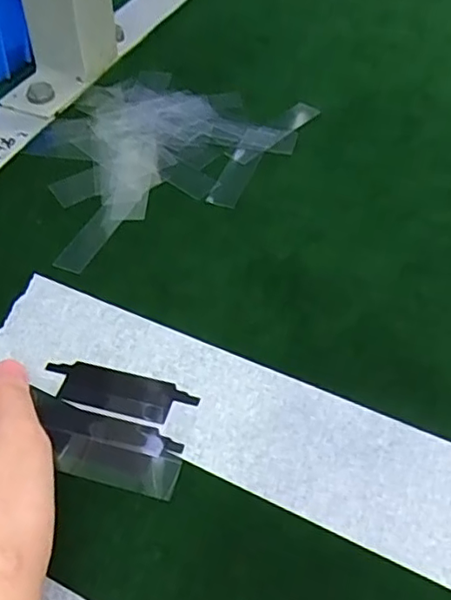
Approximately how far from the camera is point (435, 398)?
0.239 metres

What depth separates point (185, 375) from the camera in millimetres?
244

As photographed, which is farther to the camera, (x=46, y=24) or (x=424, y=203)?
(x=46, y=24)

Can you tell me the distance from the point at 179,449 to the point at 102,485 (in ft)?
0.101

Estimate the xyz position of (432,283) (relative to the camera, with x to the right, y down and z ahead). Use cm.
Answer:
(9.2, -0.7, 28.4)

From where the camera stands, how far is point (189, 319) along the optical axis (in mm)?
262

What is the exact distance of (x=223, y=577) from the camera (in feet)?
0.633

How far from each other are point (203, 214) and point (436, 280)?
0.115m

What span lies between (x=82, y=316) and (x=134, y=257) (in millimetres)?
43

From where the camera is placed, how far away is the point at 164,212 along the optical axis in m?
0.313

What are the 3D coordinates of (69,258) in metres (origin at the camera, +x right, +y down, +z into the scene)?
(-0.075, -0.020, 0.288)

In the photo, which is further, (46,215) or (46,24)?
(46,24)

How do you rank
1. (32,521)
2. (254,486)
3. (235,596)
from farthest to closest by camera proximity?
(254,486) → (235,596) → (32,521)

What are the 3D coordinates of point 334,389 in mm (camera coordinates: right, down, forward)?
(42, 35, 241)

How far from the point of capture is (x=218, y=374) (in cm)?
24.5

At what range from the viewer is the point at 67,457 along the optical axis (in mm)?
219

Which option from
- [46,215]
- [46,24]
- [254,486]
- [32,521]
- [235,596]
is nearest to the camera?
[32,521]

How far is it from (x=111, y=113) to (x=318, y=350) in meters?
0.211

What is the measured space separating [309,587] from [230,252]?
0.153 m

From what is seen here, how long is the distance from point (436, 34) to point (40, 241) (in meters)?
0.327

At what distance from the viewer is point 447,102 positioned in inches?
15.53

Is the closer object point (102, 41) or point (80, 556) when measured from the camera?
point (80, 556)

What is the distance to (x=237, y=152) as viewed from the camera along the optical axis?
34.8cm
